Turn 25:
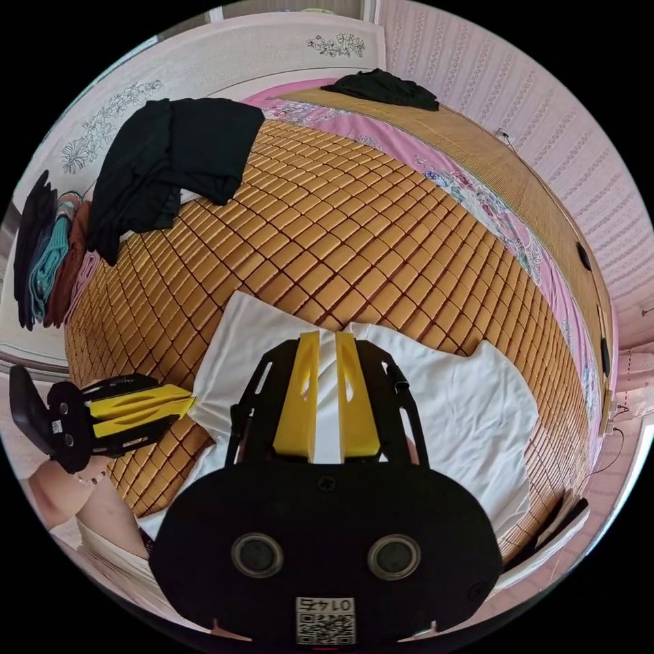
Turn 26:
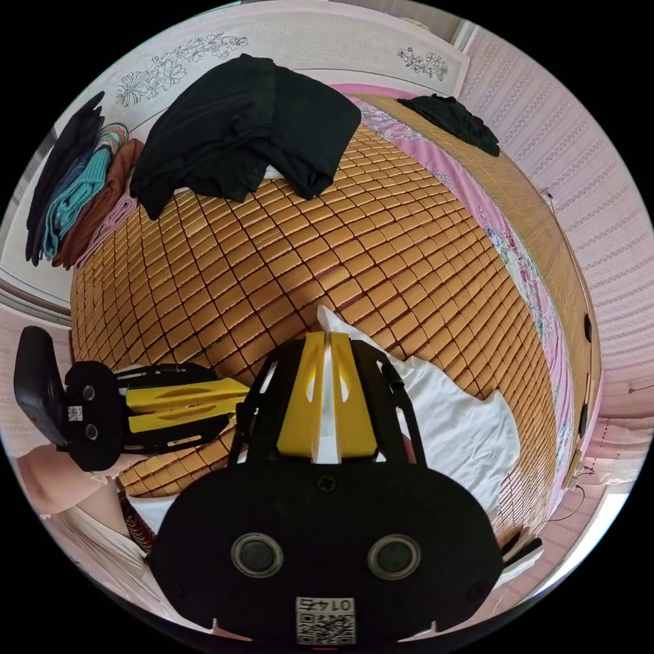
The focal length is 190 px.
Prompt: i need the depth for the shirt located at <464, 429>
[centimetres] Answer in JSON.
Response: {"estimate_cm": 21.3}

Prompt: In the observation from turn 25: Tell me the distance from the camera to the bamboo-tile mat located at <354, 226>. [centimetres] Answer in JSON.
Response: {"estimate_cm": 22.7}

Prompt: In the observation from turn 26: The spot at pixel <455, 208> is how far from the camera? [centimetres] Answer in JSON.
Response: {"estimate_cm": 27.9}

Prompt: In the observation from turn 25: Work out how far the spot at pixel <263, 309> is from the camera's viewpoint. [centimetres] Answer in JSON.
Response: {"estimate_cm": 19.9}

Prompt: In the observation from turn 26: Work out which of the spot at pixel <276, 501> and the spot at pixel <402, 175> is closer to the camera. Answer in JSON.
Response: {"estimate": "spot at pixel <276, 501>"}

